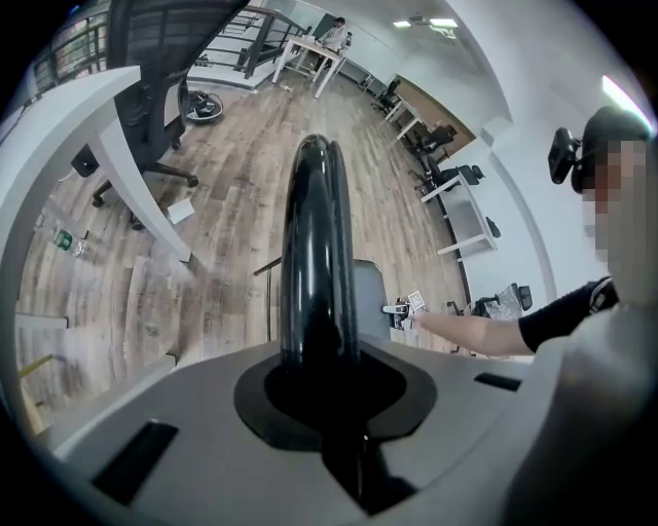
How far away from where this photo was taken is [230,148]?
880mm

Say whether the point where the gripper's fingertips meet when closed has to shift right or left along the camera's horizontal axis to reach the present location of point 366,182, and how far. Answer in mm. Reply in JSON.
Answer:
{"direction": "right", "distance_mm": 404}

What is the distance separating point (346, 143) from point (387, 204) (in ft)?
3.090

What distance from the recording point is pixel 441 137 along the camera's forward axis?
231.4 centimetres

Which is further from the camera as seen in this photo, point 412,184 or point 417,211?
point 412,184

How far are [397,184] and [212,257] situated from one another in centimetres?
226.5

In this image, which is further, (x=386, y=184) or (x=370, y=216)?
(x=386, y=184)

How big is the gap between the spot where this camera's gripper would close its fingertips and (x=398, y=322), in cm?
59.3

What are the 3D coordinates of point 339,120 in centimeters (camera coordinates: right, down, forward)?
(16.7, -204.4, 183.8)

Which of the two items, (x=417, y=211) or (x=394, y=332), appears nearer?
(x=394, y=332)

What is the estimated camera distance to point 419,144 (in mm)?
2769

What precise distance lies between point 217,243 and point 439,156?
4292mm

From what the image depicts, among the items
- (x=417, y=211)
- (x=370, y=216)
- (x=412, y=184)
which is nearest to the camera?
(x=370, y=216)

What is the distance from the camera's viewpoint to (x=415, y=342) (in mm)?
1213

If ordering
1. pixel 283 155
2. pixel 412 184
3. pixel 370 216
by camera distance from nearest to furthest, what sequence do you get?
pixel 283 155, pixel 370 216, pixel 412 184

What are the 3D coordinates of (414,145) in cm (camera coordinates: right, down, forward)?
(214.9, -282.3, 304.7)

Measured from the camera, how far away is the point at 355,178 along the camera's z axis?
146.9cm

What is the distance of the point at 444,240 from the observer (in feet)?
7.442

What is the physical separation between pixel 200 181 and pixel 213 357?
979 mm

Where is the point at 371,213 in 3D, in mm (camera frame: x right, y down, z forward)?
(411, -432, 1412)

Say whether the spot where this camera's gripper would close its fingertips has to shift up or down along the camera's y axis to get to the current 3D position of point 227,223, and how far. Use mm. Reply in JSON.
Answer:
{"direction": "up", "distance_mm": 247}

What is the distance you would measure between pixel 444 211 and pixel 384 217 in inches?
88.79

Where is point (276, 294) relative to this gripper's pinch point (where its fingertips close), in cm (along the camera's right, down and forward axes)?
(-28.8, 13.9, 68.0)

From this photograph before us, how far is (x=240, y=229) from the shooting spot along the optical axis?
0.784 metres

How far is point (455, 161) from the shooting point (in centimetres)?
231.5

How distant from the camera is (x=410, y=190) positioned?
2.147 metres

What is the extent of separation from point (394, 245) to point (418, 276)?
18.39 inches
